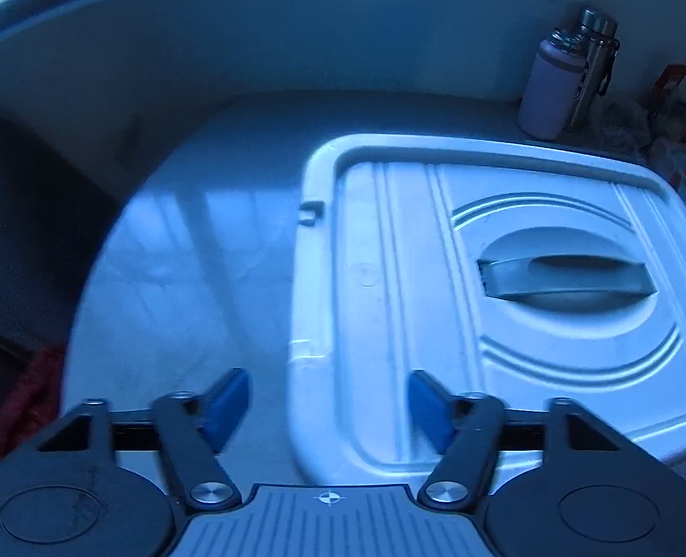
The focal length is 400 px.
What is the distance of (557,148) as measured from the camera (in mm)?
590

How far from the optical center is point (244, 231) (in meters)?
0.470

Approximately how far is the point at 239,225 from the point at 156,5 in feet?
1.374

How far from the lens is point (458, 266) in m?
0.223

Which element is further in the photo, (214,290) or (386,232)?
(214,290)

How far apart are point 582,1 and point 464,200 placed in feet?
1.864

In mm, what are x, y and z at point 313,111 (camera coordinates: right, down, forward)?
(-49, -279, 631)

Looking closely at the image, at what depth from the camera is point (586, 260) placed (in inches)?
8.74

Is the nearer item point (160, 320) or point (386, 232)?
point (386, 232)

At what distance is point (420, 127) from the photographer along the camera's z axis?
2.001ft

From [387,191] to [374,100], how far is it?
0.475 m

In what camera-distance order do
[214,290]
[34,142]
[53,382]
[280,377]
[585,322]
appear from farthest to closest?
[34,142], [53,382], [214,290], [280,377], [585,322]

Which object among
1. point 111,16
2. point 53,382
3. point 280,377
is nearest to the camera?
point 280,377

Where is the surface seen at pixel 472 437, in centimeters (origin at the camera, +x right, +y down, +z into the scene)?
(2.9, 3.5, 8.0)

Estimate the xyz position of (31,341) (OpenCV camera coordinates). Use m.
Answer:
(-0.555, 0.112, 0.550)

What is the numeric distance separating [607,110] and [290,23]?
1.956 ft

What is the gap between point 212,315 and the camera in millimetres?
401

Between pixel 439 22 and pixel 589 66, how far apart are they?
10.37 inches

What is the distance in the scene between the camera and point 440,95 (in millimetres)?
655

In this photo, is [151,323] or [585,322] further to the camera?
[151,323]

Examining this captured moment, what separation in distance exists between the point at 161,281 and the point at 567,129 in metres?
0.705

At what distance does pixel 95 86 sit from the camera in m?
0.584

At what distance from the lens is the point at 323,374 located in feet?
0.603
